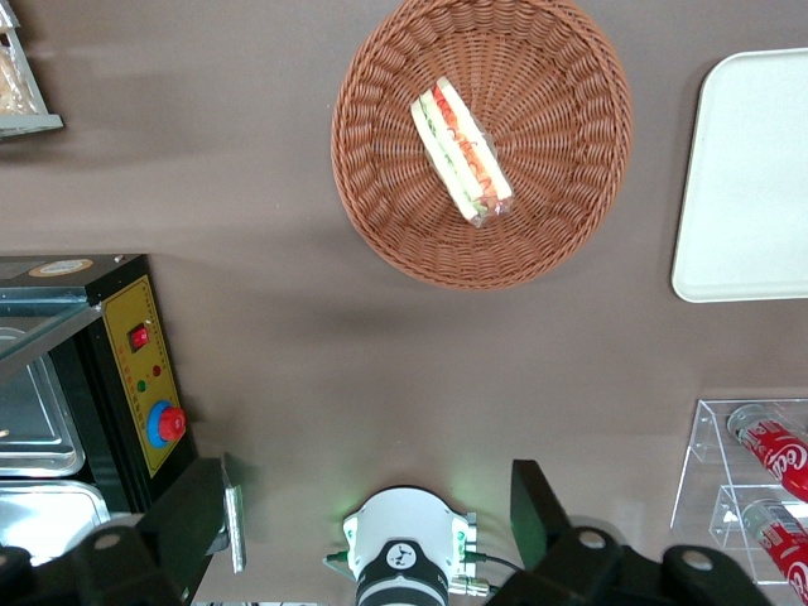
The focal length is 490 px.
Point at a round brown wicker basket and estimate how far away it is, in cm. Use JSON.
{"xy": [379, 190], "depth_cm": 53.5}
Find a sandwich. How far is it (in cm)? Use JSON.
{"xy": [462, 152], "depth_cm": 44.4}
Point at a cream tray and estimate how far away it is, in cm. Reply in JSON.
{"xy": [745, 177], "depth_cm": 53.0}
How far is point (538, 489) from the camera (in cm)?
12.6
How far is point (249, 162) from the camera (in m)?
0.545
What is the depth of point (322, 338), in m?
0.629
